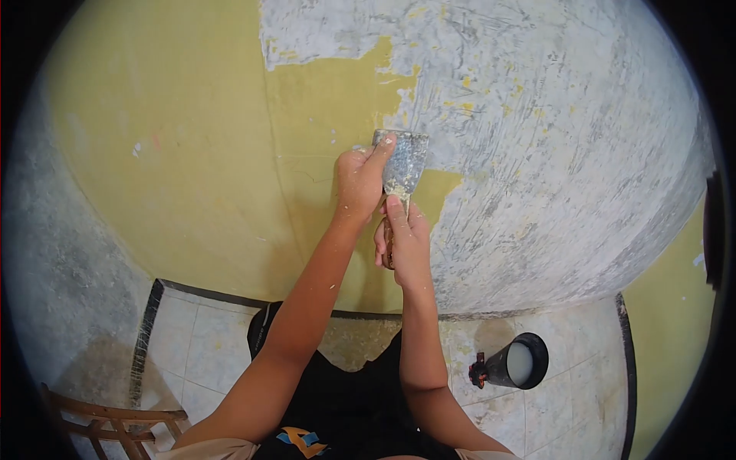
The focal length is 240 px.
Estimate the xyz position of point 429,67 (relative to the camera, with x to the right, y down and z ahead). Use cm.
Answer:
(8.2, -20.2, 23.2)

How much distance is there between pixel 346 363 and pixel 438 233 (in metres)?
0.68

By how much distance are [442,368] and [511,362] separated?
516 mm

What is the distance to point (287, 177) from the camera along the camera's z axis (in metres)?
0.38

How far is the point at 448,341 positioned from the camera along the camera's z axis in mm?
904

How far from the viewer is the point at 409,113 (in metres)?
0.28

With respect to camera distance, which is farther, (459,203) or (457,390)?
(457,390)

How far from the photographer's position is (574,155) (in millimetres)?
282

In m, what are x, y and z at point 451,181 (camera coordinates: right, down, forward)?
(0.149, -0.083, 0.373)

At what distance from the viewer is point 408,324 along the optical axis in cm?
35.0

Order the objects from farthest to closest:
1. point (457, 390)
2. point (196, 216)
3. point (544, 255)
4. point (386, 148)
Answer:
point (457, 390) > point (544, 255) > point (196, 216) > point (386, 148)

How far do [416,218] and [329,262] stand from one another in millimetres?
134

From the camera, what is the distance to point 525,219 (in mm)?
428

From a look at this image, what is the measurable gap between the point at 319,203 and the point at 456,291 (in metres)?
0.53

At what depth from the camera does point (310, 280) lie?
0.32 metres

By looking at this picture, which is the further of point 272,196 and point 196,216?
point 196,216

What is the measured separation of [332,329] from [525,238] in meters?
0.79

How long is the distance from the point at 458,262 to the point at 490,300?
0.38 metres

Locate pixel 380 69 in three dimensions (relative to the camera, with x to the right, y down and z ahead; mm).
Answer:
(21, -198, 240)

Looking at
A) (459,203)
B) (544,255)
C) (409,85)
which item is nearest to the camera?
(409,85)

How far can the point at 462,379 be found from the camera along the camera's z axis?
2.581 ft

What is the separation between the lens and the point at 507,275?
62.0 cm

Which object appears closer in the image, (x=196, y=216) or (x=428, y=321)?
(x=428, y=321)
